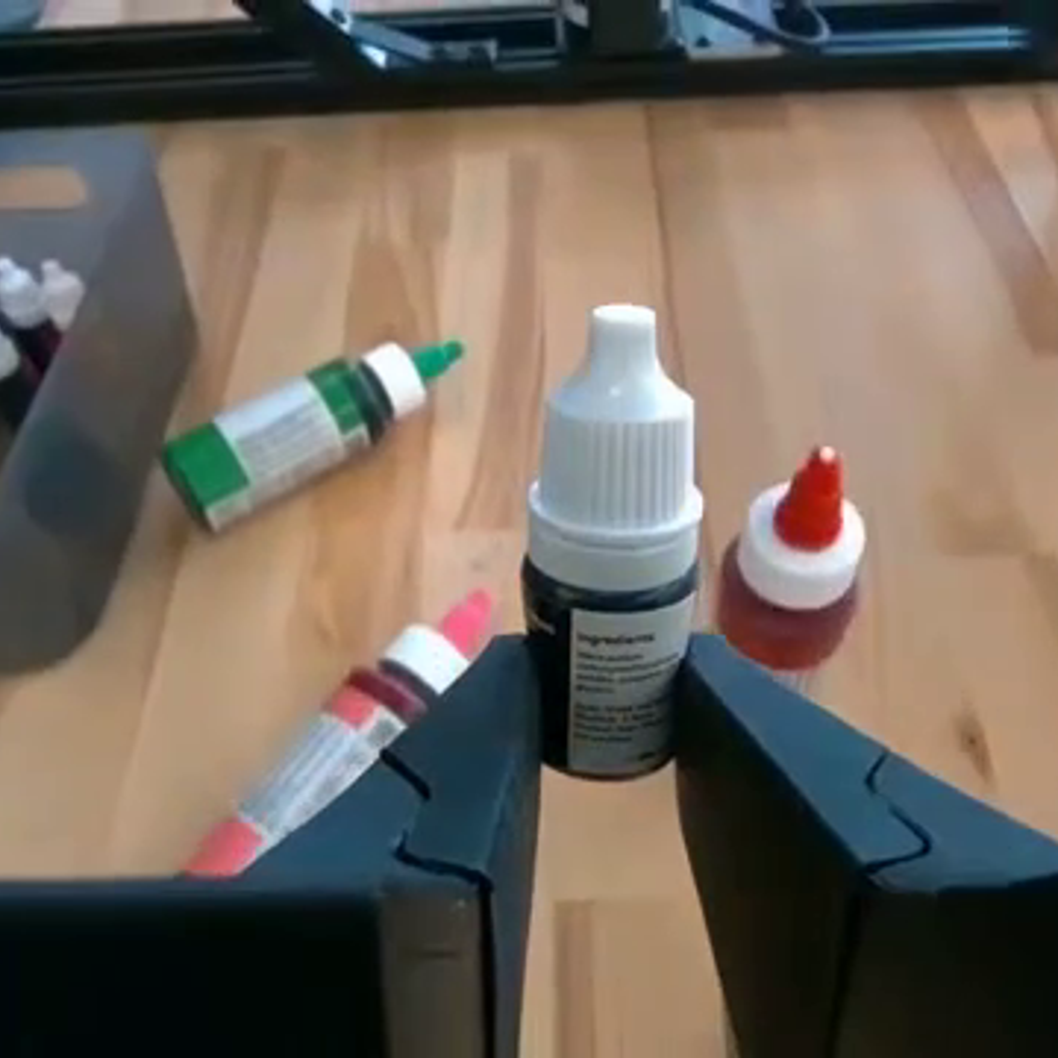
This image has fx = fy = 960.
<question>If a cursor that belongs on the small dropper bottle near (612, 545) sat on the tiny red-capped bottle near (794, 553) instead, which way would it be off, right or left? Answer in JSON.</question>
<answer>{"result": "right"}</answer>
<question>Scanning sideways across the image, starting from which edge, right or left, would the tiny red-capped bottle near (794, 553) turn up sooner? Answer in JSON.</question>
<answer>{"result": "right"}</answer>
